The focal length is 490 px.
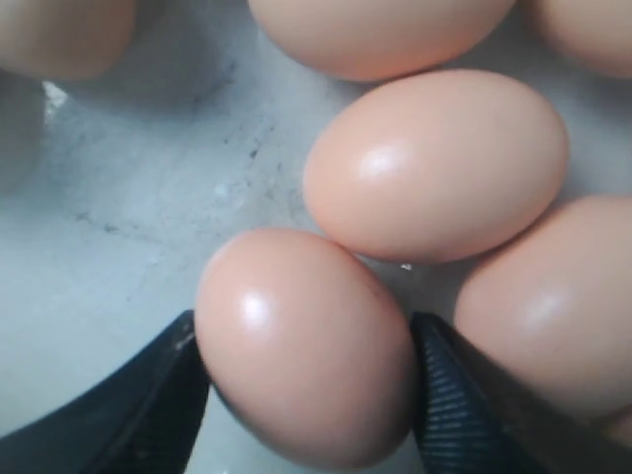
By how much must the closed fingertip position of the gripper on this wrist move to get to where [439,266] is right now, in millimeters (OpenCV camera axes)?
(35, -18, 13)

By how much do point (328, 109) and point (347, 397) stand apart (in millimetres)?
76

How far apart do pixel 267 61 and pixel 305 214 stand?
0.042 metres

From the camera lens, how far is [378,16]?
9.2cm

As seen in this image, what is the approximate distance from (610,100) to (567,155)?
45 mm

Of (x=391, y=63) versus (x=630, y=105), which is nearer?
(x=391, y=63)

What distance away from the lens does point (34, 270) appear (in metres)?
0.134

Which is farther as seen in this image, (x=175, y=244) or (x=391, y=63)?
(x=175, y=244)

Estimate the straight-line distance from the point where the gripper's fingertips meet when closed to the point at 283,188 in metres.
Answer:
0.042

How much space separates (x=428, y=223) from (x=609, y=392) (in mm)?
49

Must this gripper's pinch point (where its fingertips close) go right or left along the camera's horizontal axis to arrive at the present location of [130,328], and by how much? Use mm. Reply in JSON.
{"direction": "left", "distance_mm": 50}

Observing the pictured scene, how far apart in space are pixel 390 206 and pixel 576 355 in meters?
0.046

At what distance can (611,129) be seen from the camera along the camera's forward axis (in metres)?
0.132

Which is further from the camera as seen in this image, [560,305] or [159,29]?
[159,29]

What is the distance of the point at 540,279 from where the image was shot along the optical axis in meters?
0.098

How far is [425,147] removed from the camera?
0.093m

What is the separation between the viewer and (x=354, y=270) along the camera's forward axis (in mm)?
95

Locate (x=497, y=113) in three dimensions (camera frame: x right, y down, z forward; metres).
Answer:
(0.036, -0.020, 0.095)

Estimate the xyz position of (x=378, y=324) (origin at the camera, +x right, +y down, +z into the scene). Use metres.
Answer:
(0.012, 0.020, 0.089)

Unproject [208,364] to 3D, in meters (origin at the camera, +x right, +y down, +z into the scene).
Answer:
(-0.020, 0.027, 0.090)

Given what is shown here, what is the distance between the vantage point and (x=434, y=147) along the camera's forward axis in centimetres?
9.3

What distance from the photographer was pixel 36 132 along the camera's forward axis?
5.16 inches

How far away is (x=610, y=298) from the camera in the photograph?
0.094 metres

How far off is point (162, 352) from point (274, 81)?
7.5 cm

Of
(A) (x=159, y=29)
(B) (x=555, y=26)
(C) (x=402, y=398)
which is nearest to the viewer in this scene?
(C) (x=402, y=398)

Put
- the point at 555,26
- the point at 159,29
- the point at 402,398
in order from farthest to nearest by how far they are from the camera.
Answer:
the point at 159,29 → the point at 555,26 → the point at 402,398
